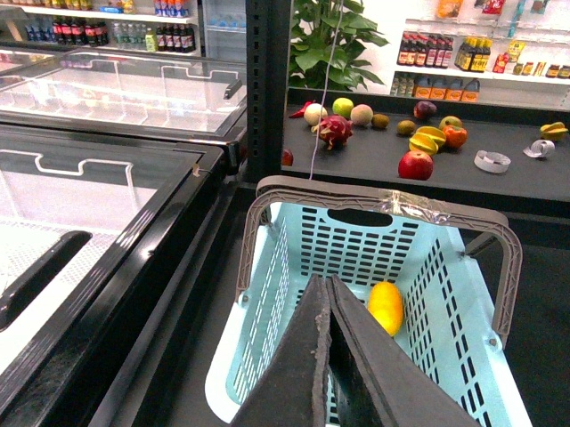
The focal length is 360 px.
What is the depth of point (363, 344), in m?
0.069
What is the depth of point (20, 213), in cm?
85.2
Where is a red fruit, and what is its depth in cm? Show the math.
Location: (416, 164)
Edges: (399, 163), (433, 167)
Size in pixels = sqrt((433 - 399)^2 + (167 - 163)^2) = 34 px
Physical size ≈ 9.3 cm
Depth = focal length * physical size / size in pixels = 360 * 9.3 / 34 = 98.5 cm
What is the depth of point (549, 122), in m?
1.468
